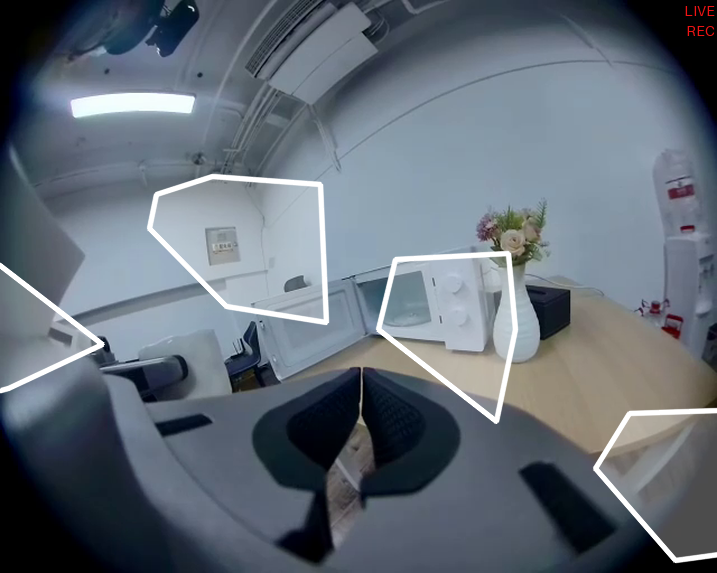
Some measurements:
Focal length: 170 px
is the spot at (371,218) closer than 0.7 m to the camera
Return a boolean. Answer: false
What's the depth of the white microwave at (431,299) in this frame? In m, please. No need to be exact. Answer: 0.4
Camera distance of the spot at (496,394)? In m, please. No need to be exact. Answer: 0.2
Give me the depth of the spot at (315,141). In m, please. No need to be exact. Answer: 1.6
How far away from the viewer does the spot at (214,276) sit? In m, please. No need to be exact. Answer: 2.0
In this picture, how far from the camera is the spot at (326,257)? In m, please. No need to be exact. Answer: 1.8
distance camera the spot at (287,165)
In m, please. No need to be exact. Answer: 2.0
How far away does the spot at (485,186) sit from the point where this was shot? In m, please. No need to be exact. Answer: 0.8
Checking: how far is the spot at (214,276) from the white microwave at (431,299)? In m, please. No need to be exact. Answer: 2.8
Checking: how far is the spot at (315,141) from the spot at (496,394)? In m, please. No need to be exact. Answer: 2.5
